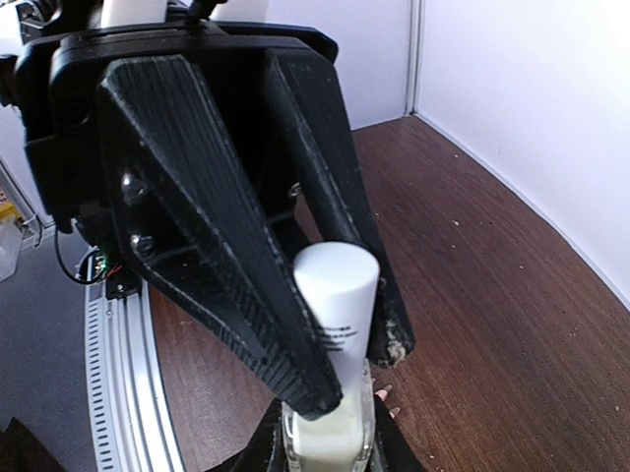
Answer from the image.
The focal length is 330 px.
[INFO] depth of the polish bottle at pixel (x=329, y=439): 6.4 centimeters
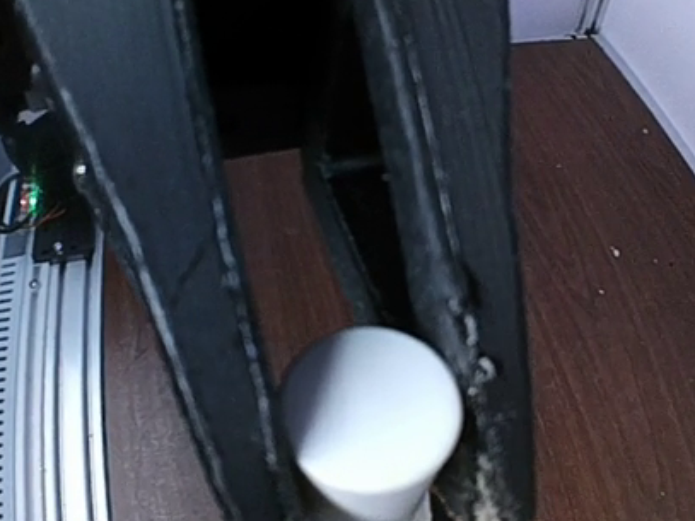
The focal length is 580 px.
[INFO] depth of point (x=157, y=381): 49.1 centimeters
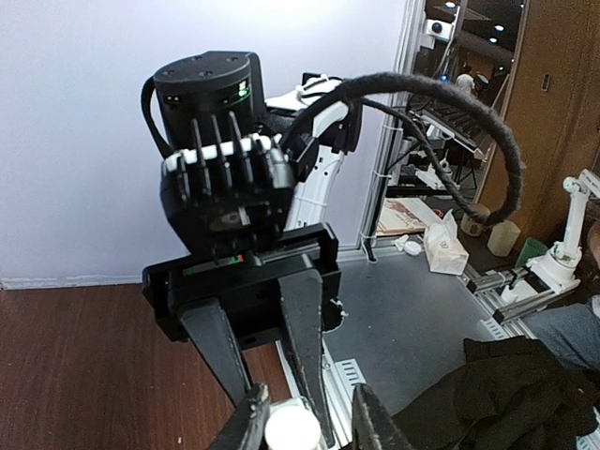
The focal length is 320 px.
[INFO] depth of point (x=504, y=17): 277.8 centimeters
